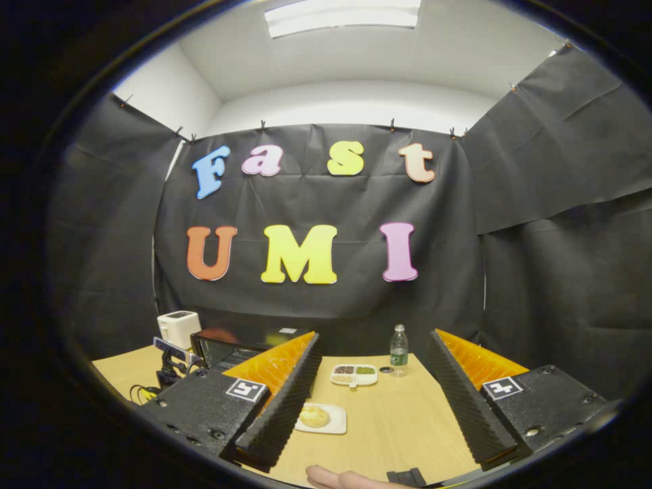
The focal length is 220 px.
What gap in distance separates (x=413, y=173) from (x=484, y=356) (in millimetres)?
1136

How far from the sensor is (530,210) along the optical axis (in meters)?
0.555

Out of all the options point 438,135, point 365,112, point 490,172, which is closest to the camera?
point 490,172

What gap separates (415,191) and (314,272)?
0.679 m

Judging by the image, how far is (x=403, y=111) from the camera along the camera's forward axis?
1233 mm

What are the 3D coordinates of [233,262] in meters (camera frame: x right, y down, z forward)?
(-0.468, 0.097, 1.021)

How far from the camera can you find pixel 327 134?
1.141 metres

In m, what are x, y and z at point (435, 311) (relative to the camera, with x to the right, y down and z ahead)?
(0.505, 0.363, 0.890)

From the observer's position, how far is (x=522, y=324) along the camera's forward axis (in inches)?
21.09

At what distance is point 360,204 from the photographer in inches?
41.00

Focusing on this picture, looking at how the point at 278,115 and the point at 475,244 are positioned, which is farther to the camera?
the point at 278,115

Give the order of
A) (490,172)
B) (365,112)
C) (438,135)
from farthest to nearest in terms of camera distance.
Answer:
1. (365,112)
2. (438,135)
3. (490,172)

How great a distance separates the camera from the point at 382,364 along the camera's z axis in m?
0.741

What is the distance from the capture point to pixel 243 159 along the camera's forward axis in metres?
1.115

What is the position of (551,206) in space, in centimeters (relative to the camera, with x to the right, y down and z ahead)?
(77.4, -16.8, 44.1)

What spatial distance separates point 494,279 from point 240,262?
1218 mm

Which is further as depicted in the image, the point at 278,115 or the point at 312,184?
the point at 278,115

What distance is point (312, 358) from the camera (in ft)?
0.398

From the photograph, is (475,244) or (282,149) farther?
(282,149)

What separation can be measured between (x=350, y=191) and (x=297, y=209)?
281 millimetres

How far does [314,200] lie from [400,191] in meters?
0.430

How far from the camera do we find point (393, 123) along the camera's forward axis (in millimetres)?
1142

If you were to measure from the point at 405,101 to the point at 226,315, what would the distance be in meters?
1.997
